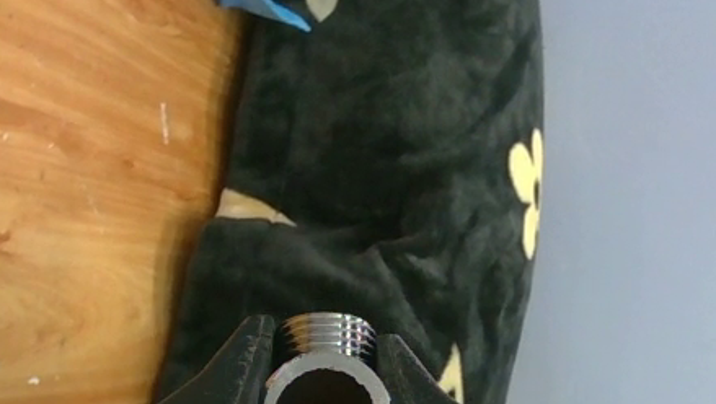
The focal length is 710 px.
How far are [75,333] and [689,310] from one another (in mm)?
627

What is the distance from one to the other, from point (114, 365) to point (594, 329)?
55.0 cm

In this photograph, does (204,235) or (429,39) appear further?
(429,39)

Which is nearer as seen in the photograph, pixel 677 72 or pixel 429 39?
pixel 429 39

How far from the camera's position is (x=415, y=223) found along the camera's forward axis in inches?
18.77

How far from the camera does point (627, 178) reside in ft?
2.587

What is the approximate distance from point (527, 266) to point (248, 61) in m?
0.275

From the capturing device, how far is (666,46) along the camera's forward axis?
800 millimetres

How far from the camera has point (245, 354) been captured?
0.122 m

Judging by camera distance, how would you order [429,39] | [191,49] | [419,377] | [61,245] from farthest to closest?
[429,39] > [191,49] > [61,245] > [419,377]

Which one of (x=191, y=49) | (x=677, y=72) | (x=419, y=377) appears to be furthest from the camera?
(x=677, y=72)

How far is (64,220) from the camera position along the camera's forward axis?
36.5 cm

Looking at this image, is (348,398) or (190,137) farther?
(190,137)

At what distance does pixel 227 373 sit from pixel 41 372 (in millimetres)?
274

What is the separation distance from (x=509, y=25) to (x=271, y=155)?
21.5 centimetres

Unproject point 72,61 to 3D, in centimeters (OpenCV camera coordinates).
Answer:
(-15.4, -7.6, 38.0)

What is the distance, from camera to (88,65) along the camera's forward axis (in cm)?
39.1

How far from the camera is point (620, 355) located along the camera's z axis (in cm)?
75.7

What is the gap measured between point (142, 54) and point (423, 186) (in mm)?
200

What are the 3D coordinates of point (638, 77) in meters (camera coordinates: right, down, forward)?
(0.310, -0.137, 0.805)

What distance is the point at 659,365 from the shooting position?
74.2 centimetres

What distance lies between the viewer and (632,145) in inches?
31.22

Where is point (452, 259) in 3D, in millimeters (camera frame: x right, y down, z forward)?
(63, 40, 479)
